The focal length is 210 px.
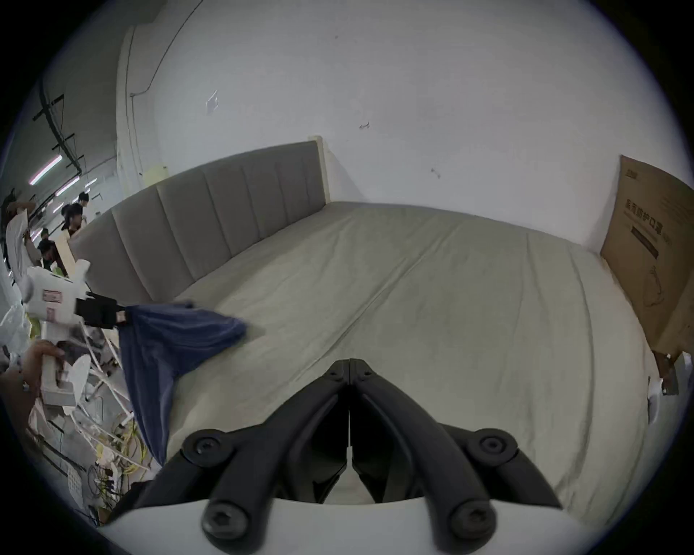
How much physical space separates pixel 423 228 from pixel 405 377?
55.3cm

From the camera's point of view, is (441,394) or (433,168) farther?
(433,168)

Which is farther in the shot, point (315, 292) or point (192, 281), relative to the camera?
point (192, 281)

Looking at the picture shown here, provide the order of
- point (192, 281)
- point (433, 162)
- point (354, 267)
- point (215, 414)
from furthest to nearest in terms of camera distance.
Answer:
point (433, 162)
point (192, 281)
point (354, 267)
point (215, 414)

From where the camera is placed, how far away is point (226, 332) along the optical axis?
13.90 inches

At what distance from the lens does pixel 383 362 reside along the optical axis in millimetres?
300

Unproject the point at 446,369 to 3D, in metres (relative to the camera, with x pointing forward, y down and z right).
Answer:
(0.271, 0.140, 0.153)

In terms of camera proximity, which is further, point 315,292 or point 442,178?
point 442,178

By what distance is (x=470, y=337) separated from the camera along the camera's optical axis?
0.307m

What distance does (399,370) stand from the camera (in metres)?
0.285

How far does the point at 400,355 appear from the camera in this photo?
306 mm

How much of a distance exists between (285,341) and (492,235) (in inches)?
28.41

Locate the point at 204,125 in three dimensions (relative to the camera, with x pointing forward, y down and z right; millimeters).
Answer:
(1294, -1467, -1368)

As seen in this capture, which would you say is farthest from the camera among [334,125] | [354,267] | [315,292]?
[334,125]

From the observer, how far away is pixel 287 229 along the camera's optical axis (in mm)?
839

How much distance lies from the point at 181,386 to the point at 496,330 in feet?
1.984

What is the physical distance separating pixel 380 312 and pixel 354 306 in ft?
0.177

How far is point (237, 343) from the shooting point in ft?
1.180

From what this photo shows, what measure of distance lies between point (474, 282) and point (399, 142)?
71.5 centimetres

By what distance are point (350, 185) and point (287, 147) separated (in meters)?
0.391

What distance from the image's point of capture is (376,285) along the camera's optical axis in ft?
1.495

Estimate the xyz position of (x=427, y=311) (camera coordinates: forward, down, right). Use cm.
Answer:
(37.3, 6.5, 15.5)

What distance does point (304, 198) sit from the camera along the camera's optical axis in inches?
37.20
